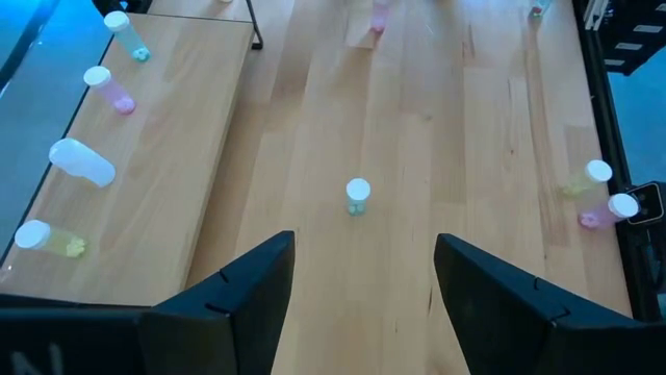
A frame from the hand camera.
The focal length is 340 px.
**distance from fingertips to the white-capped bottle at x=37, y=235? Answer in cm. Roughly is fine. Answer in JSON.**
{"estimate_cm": 35}

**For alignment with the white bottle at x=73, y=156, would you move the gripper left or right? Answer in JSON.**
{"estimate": "left"}

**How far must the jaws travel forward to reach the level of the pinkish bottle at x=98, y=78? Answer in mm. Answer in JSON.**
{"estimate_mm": 304}

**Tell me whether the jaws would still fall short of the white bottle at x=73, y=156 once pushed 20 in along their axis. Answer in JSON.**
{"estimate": false}

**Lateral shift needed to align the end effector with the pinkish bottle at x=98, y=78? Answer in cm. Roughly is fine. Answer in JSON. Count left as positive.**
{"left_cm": 28}

